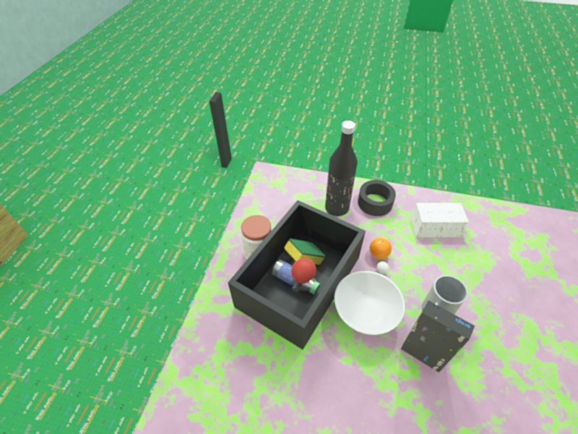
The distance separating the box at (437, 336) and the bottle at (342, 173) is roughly 46 cm.
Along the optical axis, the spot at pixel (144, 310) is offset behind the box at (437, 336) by 99 cm.
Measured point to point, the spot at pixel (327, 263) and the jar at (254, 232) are 22 cm apart.
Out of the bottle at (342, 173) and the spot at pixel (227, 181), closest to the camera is the bottle at (342, 173).
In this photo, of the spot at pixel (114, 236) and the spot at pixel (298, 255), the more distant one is the spot at pixel (114, 236).
